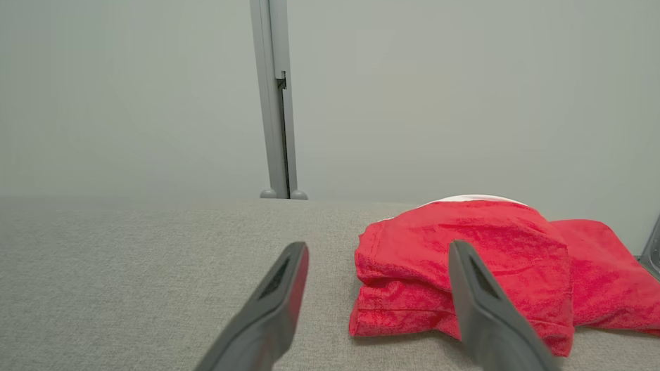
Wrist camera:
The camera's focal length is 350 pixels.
What's the depth to the point at (170, 310)?
[A] 49.0 in [B] 23.1 in [C] 10.9 in
Answer: C
How far do you reckon the point at (639, 69) is from the point at (525, 3)?
[A] 17.4 in [B] 7.8 in [C] 11.7 in
Answer: C
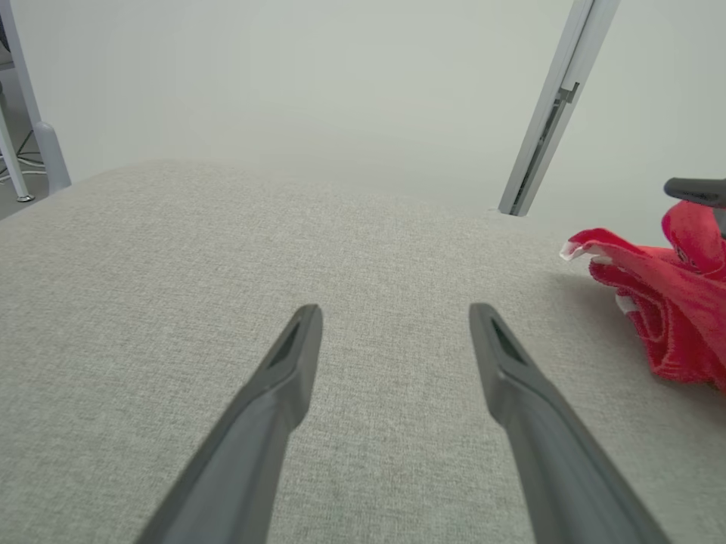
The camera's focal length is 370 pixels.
What's the depth to the point at (89, 383)?
[A] 4.6 in [B] 7.5 in
Answer: B
How far do you reckon the point at (243, 115) is from the point at (472, 84)?
[A] 36.6 in [B] 17.6 in
Answer: B
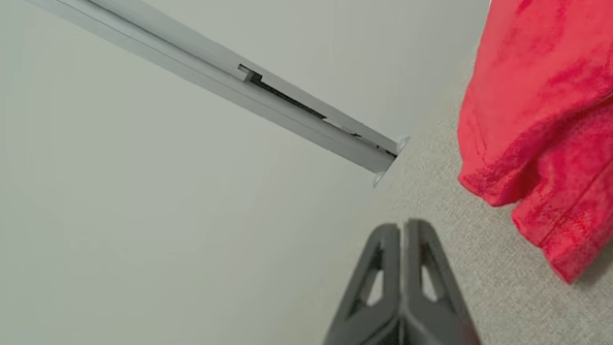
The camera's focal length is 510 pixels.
What's the depth to the point at (77, 111)?
[A] 31.1 in [B] 16.5 in [C] 8.8 in
Answer: A
How far do you reckon the point at (124, 26) is from the point at (140, 251)?
[A] 30.1 in [B] 14.1 in
Answer: B
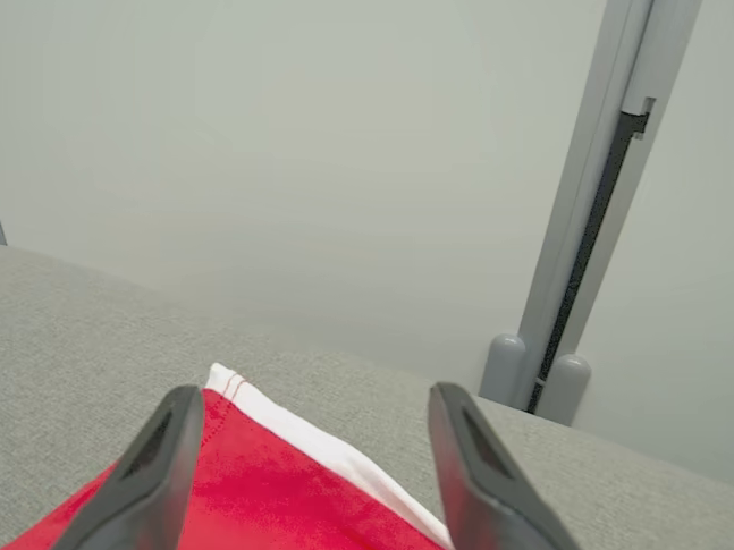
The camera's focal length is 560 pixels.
What's the depth to the point at (728, 395)?
[A] 43.1 in [B] 23.5 in [C] 79.1 in
Answer: B
How far do you reckon the point at (217, 287) is from the point at (402, 128)?
[A] 4.4 in [B] 27.9 in [C] 15.1 in [D] 8.2 in
Answer: C
